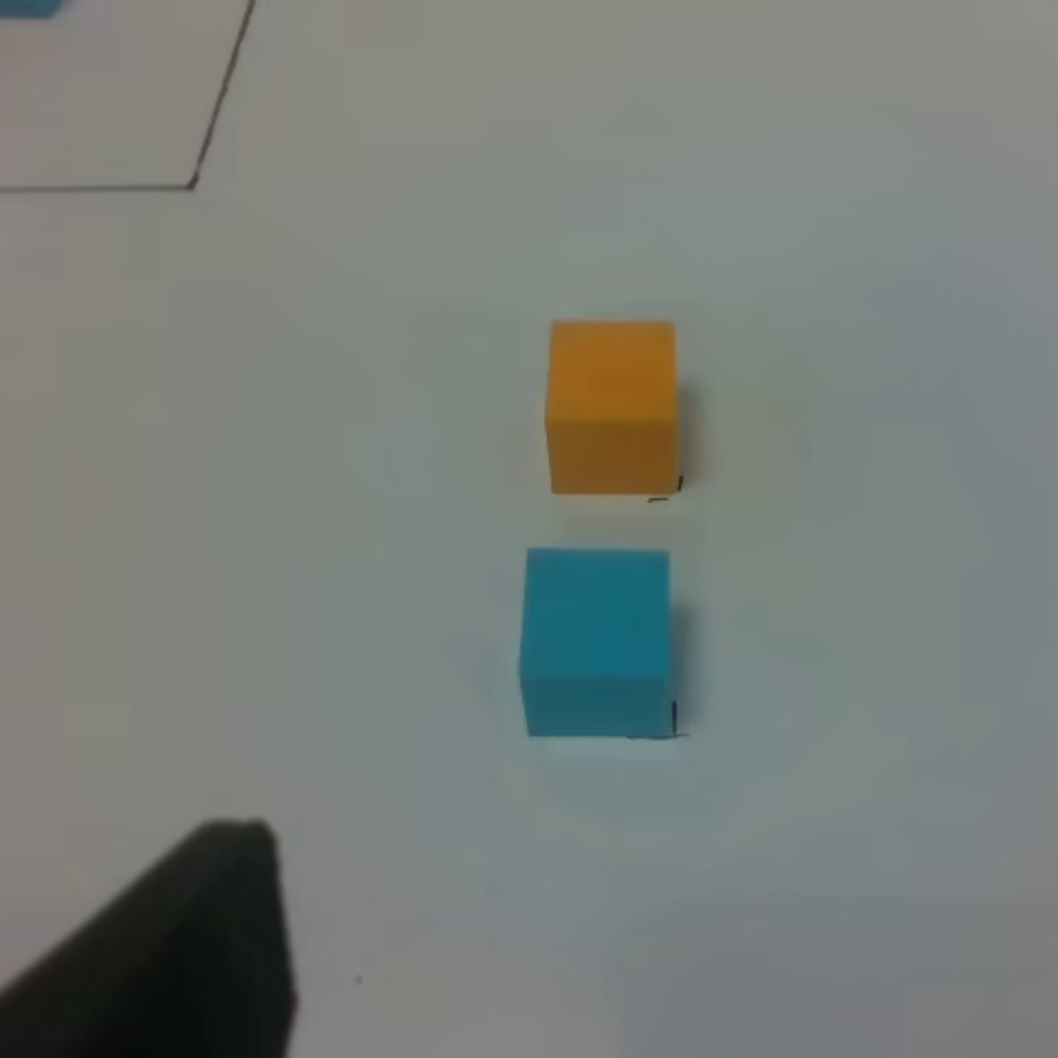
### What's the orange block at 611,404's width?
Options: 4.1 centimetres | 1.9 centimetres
4.1 centimetres

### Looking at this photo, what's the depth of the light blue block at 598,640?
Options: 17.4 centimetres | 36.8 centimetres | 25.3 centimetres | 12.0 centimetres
36.8 centimetres

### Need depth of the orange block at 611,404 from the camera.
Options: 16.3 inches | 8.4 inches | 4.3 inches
16.3 inches

